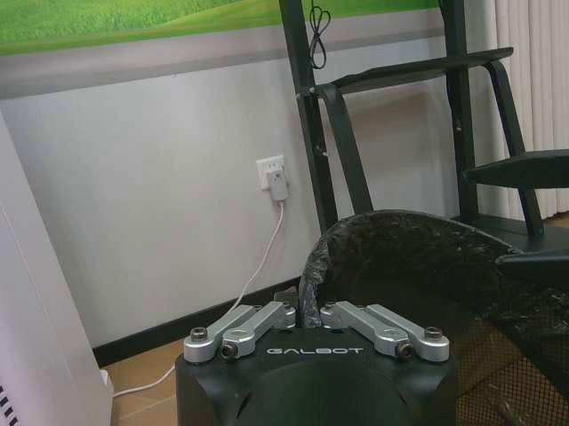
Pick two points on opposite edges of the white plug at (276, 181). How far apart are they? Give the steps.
Physical size ≈ 8.7 cm
Edges: (274, 170), (281, 201)
Apparent size = √((281 - 274)² + (201 - 170)²) = 32 px
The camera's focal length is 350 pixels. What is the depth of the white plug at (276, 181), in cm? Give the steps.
Distance = focal length · physical size / apparent size = 350 · 8.7 / 32 = 95.2 cm
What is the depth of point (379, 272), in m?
0.276
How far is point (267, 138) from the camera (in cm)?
98.0
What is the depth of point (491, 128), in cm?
110.1
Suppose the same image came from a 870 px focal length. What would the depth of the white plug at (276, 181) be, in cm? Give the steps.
Distance = focal length · physical size / apparent size = 870 · 8.7 / 32 = 236.5 cm
